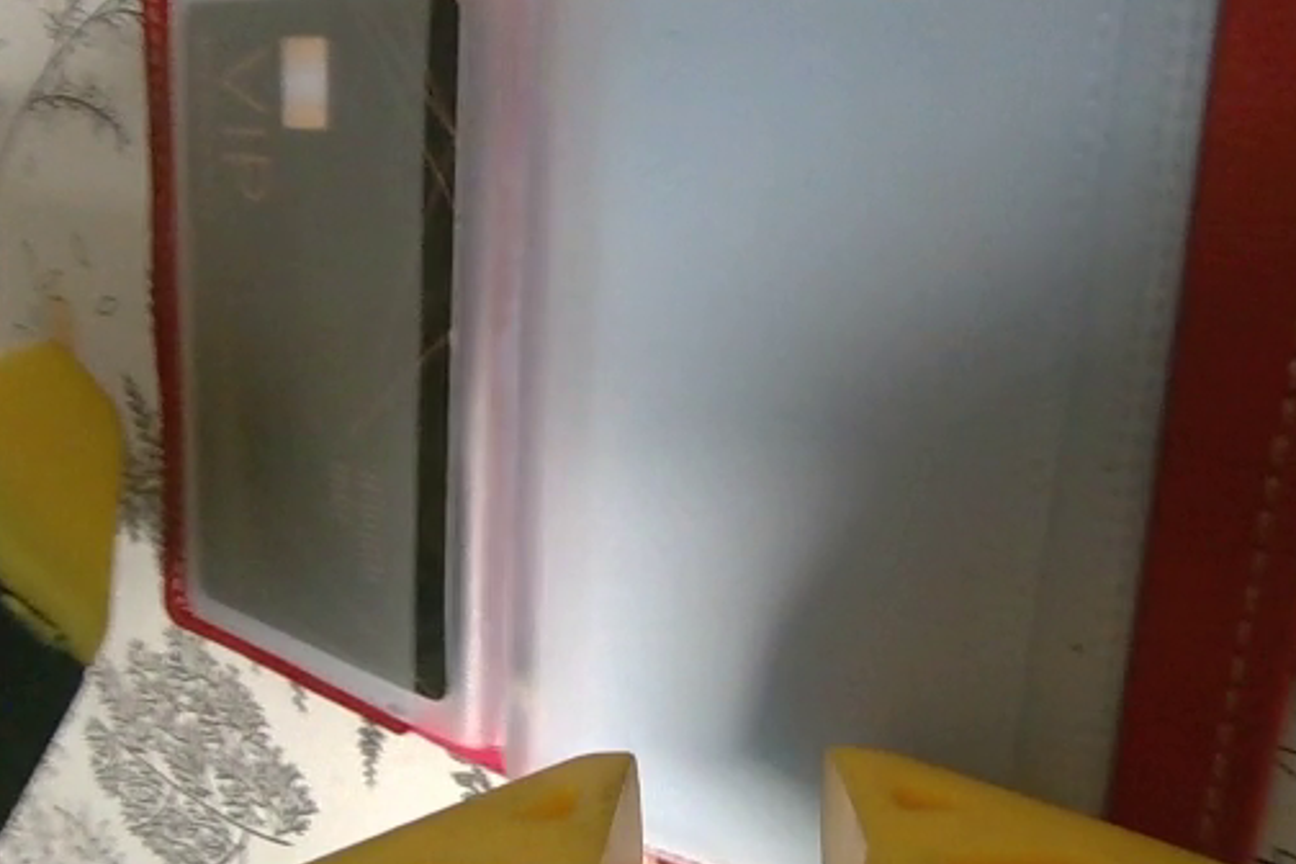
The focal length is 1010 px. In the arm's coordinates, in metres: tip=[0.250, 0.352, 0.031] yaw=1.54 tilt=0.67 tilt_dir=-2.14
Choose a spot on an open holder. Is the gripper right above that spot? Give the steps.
Open holder: pixel (1279, 312)
Where the gripper would land: (806, 741)
Error right in the picture ≈ 0.042 m
Error up in the picture ≈ 0.044 m
Picture right, in the arm's axes = (cos(yaw), sin(yaw)) = (cos(1.54), sin(1.54)) = (0.031, 1.000)
Picture up, in the arm's axes = (-sin(yaw), cos(yaw)) = (-1.000, 0.031)
Move = error right × picture right + error up × picture up = 0.042 × (0.031, 1.000) + 0.044 × (-1.000, 0.031) = (-0.043, 0.043) m
Target = tip + move = (0.250, 0.352) + (-0.043, 0.043) = (0.207, 0.395) m
Length of the move = √((-0.043)² + 0.043²) = 0.061 m
Lined up (within 0.02 m)? 0.061 ≥ 0.02, so no
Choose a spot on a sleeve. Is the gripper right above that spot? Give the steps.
Sleeve: pixel (842, 338)
Where the gripper would land: (806, 741)
Error right in the picture ≈ 0.006 m
Error up in the picture ≈ 0.042 m
Picture right, in the arm's axes = (cos(yaw), sin(yaw)) = (cos(1.54), sin(1.54)) = (0.031, 1.000)
Picture up, in the arm's axes = (-sin(yaw), cos(yaw)) = (-1.000, 0.031)
Move = error right × picture right + error up × picture up = 0.006 × (0.031, 1.000) + 0.042 × (-1.000, 0.031) = (-0.042, 0.007) m
Target = tip + move = (0.250, 0.352) + (-0.042, 0.007) = (0.208, 0.359) m
Length of the move = √((-0.042)² + 0.007²) = 0.043 m
Lined up (within 0.02 m)? 0.043 ≥ 0.02, so no
